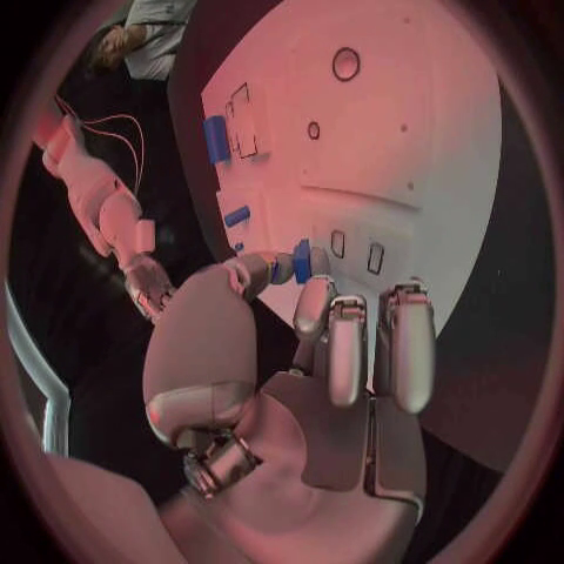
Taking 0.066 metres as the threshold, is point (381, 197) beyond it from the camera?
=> yes
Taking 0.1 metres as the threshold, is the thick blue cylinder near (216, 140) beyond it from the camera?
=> yes
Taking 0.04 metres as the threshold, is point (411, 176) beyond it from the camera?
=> yes
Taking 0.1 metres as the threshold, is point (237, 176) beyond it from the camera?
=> yes
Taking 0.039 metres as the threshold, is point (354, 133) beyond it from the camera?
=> yes
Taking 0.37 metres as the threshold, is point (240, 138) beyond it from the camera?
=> no
